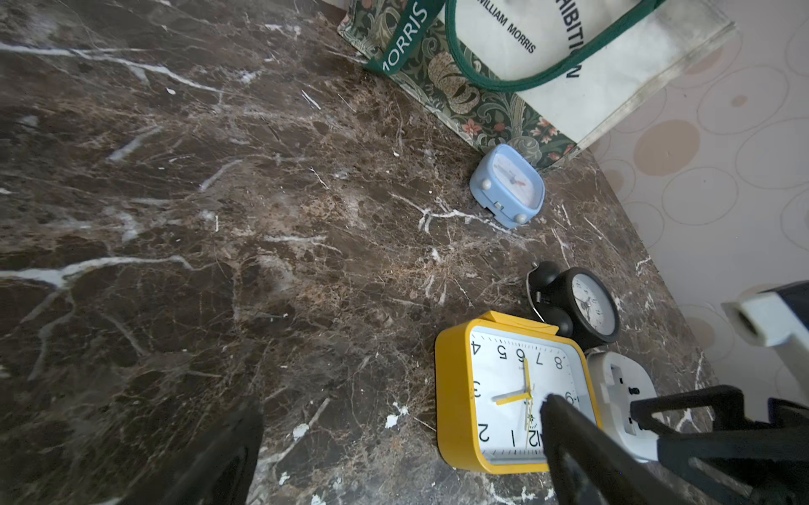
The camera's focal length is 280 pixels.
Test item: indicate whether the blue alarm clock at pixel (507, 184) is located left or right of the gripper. right
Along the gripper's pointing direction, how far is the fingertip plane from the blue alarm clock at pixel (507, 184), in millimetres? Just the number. 277
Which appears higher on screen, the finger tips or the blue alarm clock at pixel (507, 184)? the blue alarm clock at pixel (507, 184)
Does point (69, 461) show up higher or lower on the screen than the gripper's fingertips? lower
